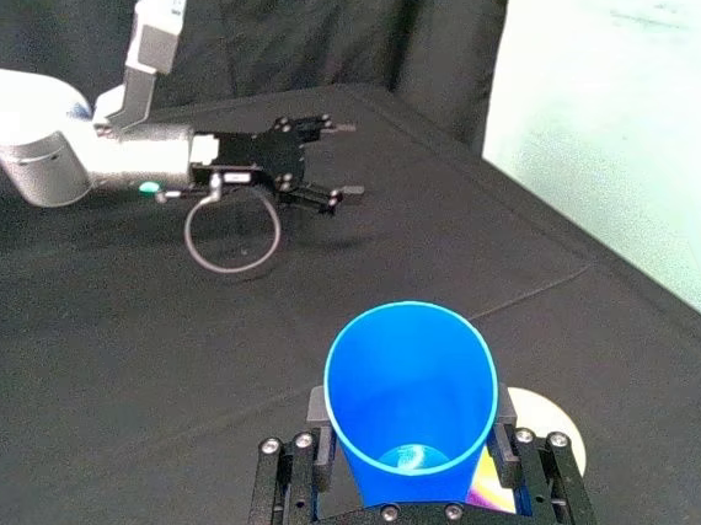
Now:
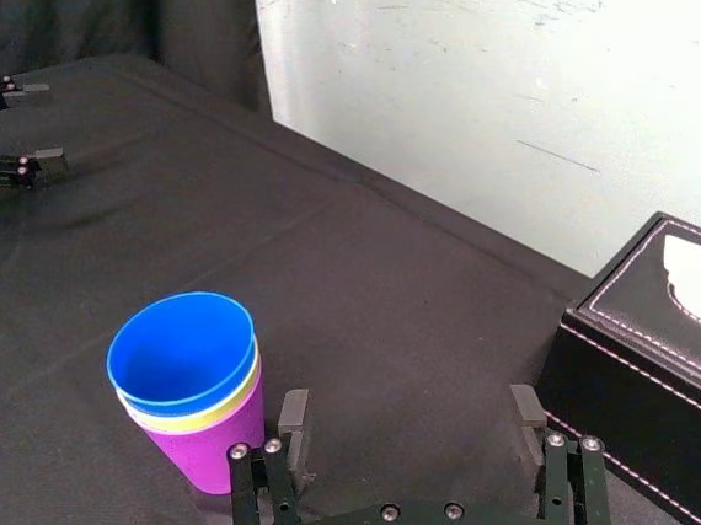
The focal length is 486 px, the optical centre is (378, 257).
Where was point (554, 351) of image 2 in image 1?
out of view
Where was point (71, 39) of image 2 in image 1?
[332, 67]
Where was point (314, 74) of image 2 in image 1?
[530, 125]
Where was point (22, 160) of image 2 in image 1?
[333, 193]
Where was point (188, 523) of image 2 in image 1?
out of view
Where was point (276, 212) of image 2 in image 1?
[517, 274]
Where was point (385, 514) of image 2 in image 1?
on the gripper
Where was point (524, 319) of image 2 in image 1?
out of view
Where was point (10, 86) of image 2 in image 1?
[327, 124]
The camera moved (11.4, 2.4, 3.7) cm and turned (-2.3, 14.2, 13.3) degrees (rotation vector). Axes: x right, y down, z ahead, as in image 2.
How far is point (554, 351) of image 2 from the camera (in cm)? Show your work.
In image 1: out of view, so can't triangulate
Depth ~ 26.7 cm
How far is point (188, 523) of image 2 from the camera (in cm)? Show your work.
In image 1: out of view, so can't triangulate
Depth ~ 25.5 cm
